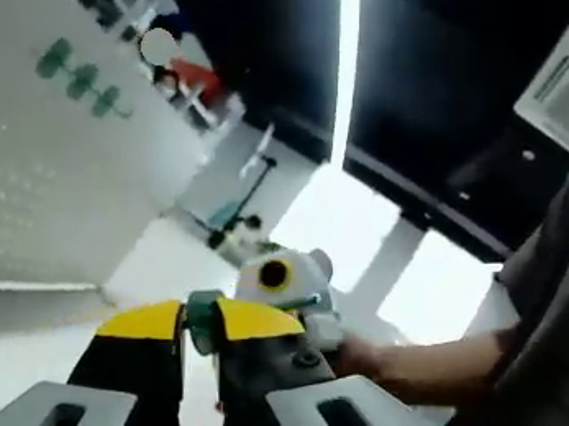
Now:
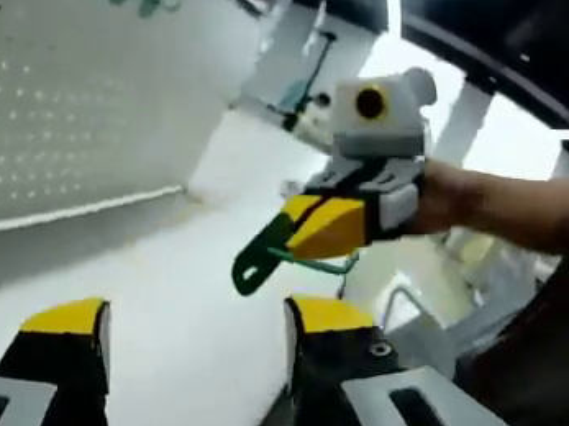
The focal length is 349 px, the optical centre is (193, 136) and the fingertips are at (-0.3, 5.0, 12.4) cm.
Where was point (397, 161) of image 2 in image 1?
[304, 308]
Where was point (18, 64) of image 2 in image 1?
out of view
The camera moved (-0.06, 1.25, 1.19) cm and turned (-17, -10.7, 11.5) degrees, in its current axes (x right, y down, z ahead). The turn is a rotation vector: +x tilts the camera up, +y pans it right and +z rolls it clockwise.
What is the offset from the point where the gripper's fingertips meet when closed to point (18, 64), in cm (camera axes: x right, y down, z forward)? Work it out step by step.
Match in image 1: out of view, so can't triangulate
Estimated depth ≈ 29.7 cm
Right of the camera ≈ -16.6 cm
Down from the camera ≈ -6.8 cm
Offset = (right, down, depth) − fingertips = (-16.6, -6.8, 29.7) − (-0.3, 5.0, 12.4) = (-16.3, -11.8, 17.3) cm
If I closed now, would that point be between the fingertips? no
